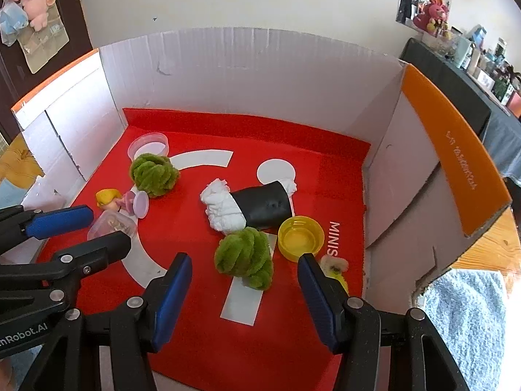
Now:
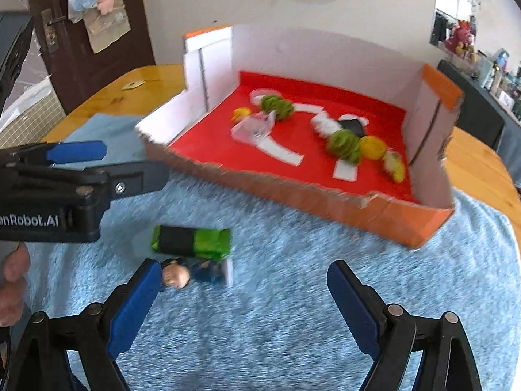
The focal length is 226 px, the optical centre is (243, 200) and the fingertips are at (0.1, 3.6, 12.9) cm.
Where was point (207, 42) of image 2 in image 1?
[53, 98]
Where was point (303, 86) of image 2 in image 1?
[209, 120]
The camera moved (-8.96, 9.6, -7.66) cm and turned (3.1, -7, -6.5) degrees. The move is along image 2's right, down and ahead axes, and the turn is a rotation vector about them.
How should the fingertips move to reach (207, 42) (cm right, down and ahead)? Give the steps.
Match in image 1: (53, 98)
Lens distortion: too large to triangulate
Estimated depth ~ 22.7 cm
Right of the camera ~ -4.5 cm
Down from the camera ~ -19.5 cm
Offset = (right, down, depth) - fingertips = (-4.5, -19.5, 22.7) - (0.1, 3.6, 12.9) = (-4.6, -23.1, 9.8) cm
If I closed now, would that point be between the fingertips? no
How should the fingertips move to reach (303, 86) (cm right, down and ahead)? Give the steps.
Match in image 1: (209, 120)
Lens distortion: too large to triangulate
Estimated depth ~ 28.6 cm
Right of the camera ~ 8.7 cm
Down from the camera ~ -16.4 cm
Offset = (right, down, depth) - fingertips = (8.7, -16.4, 28.6) - (0.1, 3.6, 12.9) = (8.6, -20.0, 15.7) cm
If I closed now, would that point be between the fingertips? no
